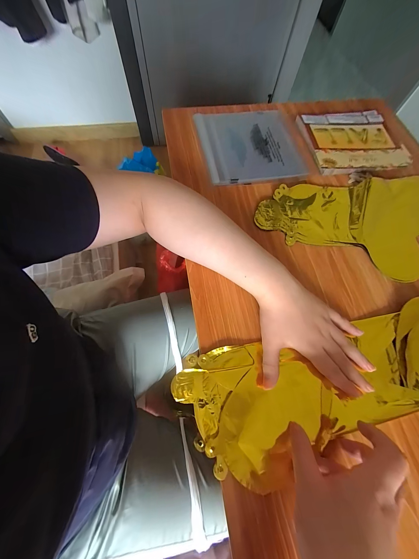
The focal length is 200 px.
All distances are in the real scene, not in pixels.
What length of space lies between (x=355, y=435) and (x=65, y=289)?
67.5 centimetres

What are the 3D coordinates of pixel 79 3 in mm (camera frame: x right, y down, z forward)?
(-528, -1116, 827)

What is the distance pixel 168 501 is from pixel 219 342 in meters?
0.329

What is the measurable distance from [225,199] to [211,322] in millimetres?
222

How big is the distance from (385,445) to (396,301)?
0.203 metres

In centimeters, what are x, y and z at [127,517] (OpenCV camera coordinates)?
(-13.5, 39.4, 33.8)

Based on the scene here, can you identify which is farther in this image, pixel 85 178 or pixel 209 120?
pixel 209 120

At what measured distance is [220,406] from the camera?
241mm

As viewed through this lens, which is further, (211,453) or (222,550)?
(222,550)

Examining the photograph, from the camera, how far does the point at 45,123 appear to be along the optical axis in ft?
4.638

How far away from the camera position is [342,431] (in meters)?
0.236

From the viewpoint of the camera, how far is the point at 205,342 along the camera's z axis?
10.59 inches

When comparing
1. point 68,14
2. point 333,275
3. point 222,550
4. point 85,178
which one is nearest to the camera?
point 85,178

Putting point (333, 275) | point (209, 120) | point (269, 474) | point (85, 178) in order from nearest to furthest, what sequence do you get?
point (269, 474) → point (85, 178) → point (333, 275) → point (209, 120)

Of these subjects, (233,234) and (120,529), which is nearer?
(233,234)

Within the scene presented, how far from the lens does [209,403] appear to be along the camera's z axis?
0.242m

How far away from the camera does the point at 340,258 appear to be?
0.328 metres

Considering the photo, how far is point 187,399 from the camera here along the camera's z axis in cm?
24.4

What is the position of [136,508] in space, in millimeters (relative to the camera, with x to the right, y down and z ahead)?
(-124, 389, 346)

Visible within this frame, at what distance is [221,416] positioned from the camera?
0.237 m

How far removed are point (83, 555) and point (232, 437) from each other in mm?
341

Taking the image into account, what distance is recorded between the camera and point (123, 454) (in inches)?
14.08

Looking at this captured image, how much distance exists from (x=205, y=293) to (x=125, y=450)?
0.324 m
